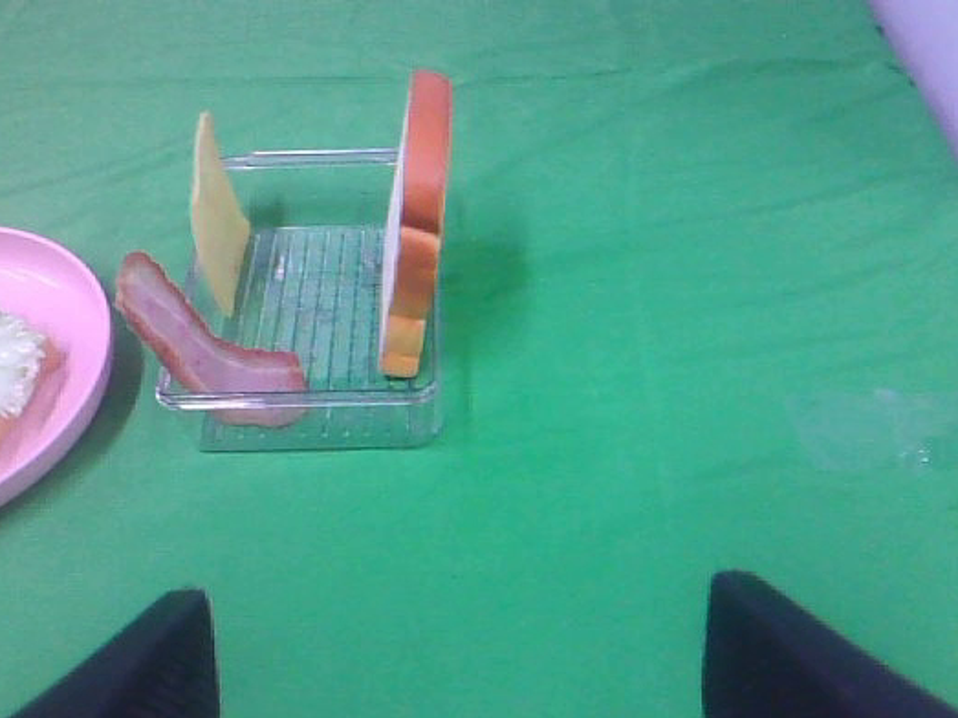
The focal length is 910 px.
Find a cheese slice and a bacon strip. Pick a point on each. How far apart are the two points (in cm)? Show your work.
Cheese slice: at (218, 220), depth ≈ 51.9 cm
Bacon strip: at (206, 365), depth ≈ 45.1 cm
Difference across the image ≈ 8.5 cm
Depth difference = 51.9 - 45.1 = 6.8 cm
Distance = √(difference across the image² + depth difference²) = √(8.5² + 6.8²) = 10.9 cm
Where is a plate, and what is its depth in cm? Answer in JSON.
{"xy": [35, 279], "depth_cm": 53.0}
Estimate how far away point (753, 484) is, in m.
0.441
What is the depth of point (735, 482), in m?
0.443
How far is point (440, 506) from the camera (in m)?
0.440
